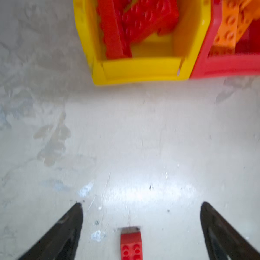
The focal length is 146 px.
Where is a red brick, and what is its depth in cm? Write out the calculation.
Position in the image: (131, 245)
Opposite edges: (120, 246), (142, 246)
Size in the image = 142 - 120 = 22 px
Actual size ≈ 3.1 cm
Distance = focal length * actual size / size in the image = 146 * 3.1 / 22 = 20.6 cm
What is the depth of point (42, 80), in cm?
19.5
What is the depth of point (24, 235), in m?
0.209
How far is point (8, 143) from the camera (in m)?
0.197
